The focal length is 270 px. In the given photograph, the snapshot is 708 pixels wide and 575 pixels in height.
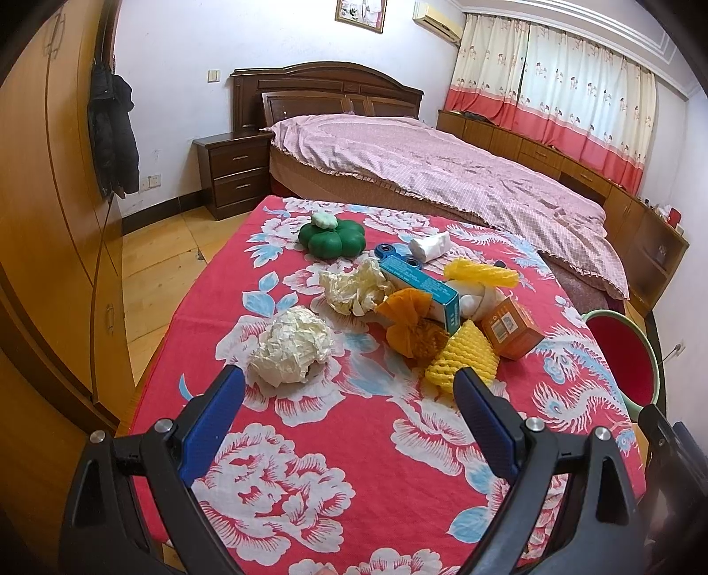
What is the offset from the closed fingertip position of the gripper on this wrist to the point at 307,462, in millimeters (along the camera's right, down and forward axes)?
(-32, 90, 39)

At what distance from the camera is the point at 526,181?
1.28 m

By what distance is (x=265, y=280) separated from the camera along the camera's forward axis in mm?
318

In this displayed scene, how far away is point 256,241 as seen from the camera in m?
0.38

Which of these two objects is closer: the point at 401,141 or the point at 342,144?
the point at 342,144

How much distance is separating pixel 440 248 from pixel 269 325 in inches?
10.39

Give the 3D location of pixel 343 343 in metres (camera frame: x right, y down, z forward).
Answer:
(-0.007, 0.048, 0.260)

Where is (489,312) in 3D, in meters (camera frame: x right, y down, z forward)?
(0.147, 0.021, 0.261)

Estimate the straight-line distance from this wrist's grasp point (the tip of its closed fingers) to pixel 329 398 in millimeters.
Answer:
100

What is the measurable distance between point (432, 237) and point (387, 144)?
134.1 centimetres

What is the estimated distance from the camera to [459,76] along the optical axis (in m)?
2.45

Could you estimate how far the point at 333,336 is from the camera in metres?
0.26

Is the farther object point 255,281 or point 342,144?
point 342,144

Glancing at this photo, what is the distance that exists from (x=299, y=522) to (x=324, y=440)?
0.07 meters

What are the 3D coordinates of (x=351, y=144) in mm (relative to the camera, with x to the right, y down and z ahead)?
(4, -750, 1233)

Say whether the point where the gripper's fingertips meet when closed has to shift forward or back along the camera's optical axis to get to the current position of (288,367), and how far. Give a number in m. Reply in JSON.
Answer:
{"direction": "forward", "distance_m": 0.070}

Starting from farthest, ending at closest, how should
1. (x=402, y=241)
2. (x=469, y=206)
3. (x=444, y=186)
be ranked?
1. (x=444, y=186)
2. (x=469, y=206)
3. (x=402, y=241)

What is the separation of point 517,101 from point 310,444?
3711 mm

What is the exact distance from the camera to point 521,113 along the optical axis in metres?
2.21

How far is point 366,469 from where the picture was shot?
0.555 ft

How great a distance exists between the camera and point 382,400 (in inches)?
8.51

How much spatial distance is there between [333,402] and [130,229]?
1998 millimetres

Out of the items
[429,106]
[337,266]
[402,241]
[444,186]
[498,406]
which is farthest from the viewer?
[429,106]

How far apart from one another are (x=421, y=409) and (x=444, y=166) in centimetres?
132.0

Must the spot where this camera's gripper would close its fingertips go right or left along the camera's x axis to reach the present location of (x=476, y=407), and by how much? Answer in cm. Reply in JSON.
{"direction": "right", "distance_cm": 4.6}

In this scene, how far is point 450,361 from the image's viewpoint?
220mm
